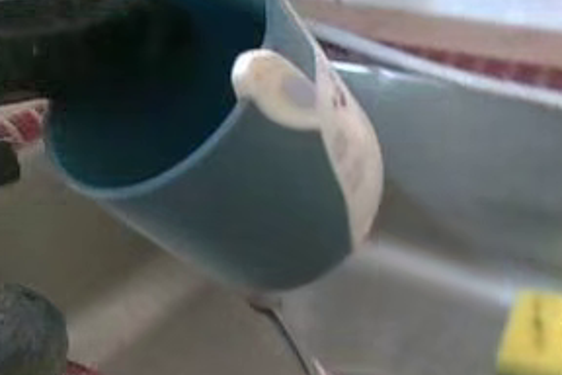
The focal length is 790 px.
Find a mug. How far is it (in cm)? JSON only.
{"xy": [239, 151], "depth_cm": 20.2}
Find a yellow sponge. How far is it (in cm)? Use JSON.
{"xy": [547, 323], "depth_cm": 46.6}
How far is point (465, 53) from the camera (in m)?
0.482
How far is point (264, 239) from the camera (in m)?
0.231
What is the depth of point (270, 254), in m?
0.239
